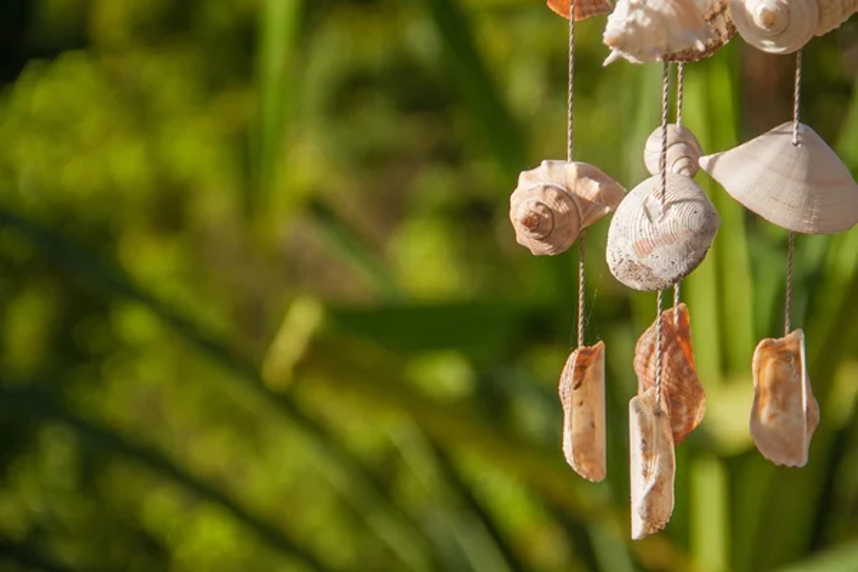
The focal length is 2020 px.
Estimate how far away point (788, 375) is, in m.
0.701
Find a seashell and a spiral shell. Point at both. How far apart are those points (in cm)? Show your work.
Seashell: at (649, 465), depth: about 68.3 cm
Spiral shell: at (661, 233), depth: about 66.4 cm
Gap across the image: about 7.8 cm
Depth gap = 68.3 - 66.4 = 1.9 cm
Total distance = sqrt(gap across the image^2 + depth gap^2) = sqrt(7.8^2 + 1.9^2) = 8.0 cm
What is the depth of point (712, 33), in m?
0.684
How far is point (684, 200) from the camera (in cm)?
67.1
